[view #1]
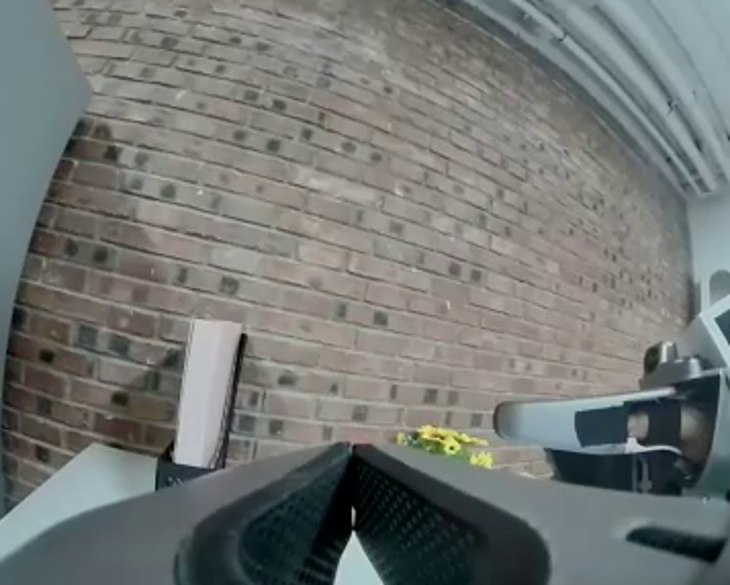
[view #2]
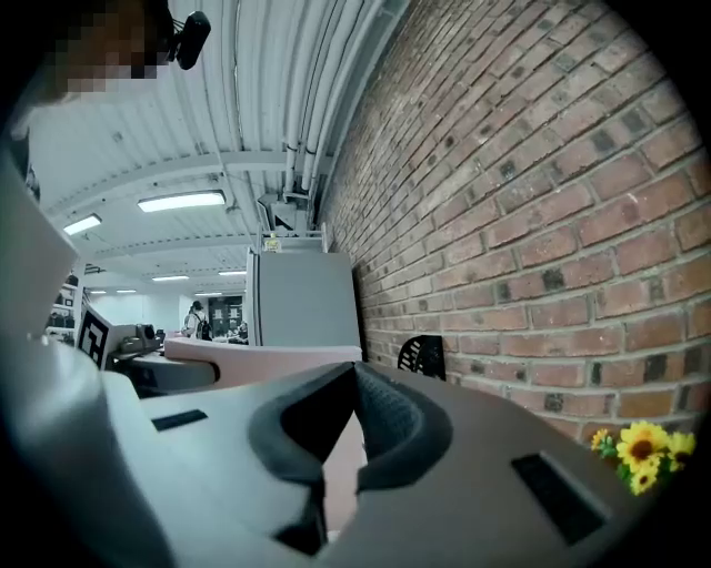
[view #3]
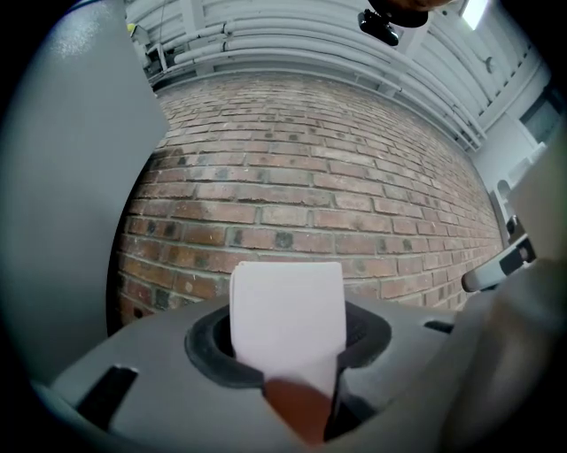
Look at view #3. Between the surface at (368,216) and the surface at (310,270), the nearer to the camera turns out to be the surface at (310,270).
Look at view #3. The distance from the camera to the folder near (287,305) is 7.2 centimetres.
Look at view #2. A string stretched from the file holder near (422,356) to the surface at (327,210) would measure 169.2 centimetres.
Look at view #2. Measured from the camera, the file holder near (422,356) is 42.7 centimetres away.
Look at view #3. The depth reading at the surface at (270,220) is 30.6 centimetres.
